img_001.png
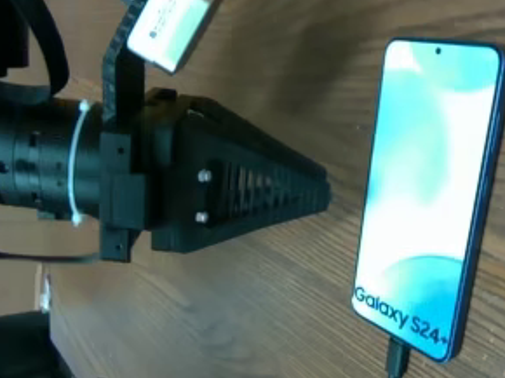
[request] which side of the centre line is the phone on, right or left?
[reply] Right.
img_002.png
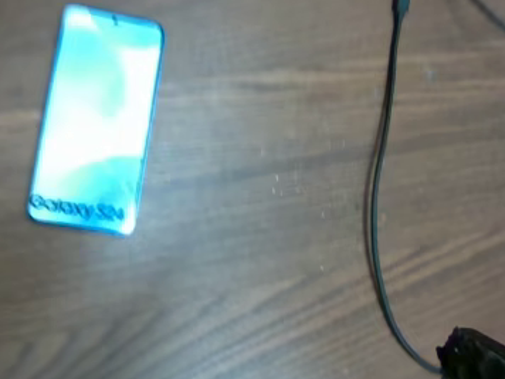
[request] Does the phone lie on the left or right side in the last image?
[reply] Left.
